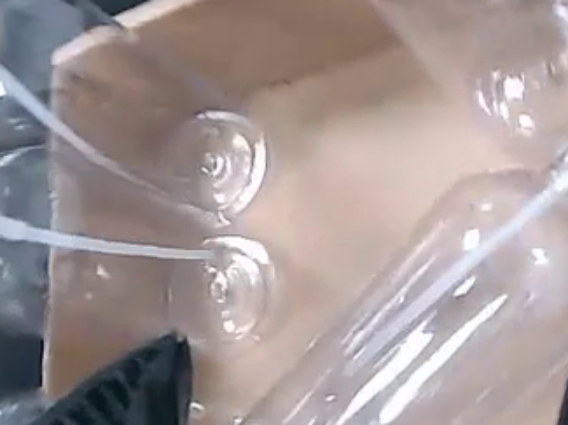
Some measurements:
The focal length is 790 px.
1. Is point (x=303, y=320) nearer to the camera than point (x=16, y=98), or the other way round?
Point (x=16, y=98).
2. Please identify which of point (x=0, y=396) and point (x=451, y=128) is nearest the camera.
Point (x=451, y=128).
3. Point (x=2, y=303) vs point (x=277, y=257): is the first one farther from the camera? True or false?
False.
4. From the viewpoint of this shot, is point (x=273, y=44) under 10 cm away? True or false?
False.
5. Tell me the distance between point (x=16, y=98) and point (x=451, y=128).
11.2 cm.
